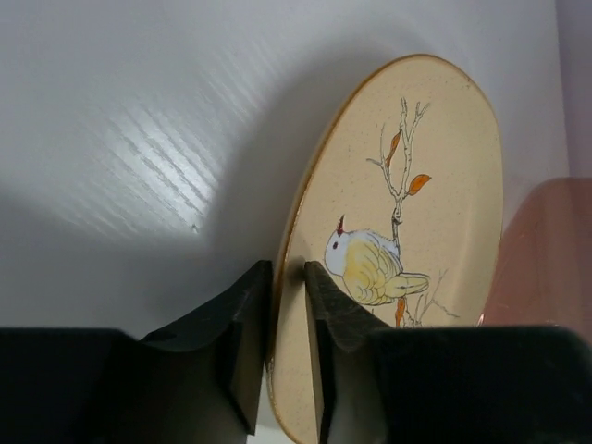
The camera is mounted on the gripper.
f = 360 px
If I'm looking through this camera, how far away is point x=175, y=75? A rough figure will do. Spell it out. Eleven centimetres
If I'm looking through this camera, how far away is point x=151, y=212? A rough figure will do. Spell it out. Eleven centimetres
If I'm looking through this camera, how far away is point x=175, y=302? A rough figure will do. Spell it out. Twelve centimetres
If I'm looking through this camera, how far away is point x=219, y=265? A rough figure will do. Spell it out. Thirteen centimetres
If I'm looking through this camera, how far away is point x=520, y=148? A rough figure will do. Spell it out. Thirty centimetres
